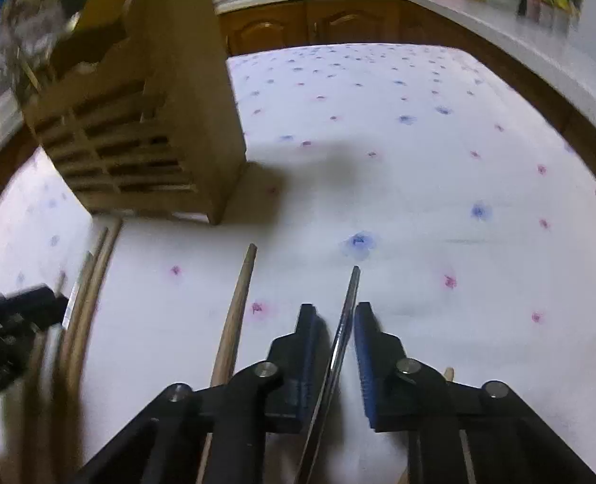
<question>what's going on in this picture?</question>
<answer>a black gripper is over a table with a spotted white covering, with several thin sticks and a brown slatted holder on it.</answer>
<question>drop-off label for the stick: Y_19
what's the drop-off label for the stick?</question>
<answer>the drop-off label for the stick is Y_19.</answer>
<question>What's the distance to the surface at x=350, y=159 from the camera position (centimetres)? Leave out the unit.</question>
<answer>18.6</answer>
<question>need distance the metal chopstick at x=352, y=287 to the surface at x=509, y=365
[centimetres] Leave out the unit.</question>
<answer>8.1</answer>
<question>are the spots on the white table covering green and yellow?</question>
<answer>no, they're blue and pink</answer>
<question>Estimate the distance between the camera and the holder at x=146, y=121. [centimetres] Leave out the unit.</question>
<answer>11.8</answer>
<question>Estimate how far from the lens the surface at x=130, y=276 is. [centimetres] Leave out the unit.</question>
<answer>15.7</answer>
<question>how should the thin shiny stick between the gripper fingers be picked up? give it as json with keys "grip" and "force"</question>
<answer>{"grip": "close both fingers across its thin shaft", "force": "gentle but firm enough that it doesn't slip"}</answer>
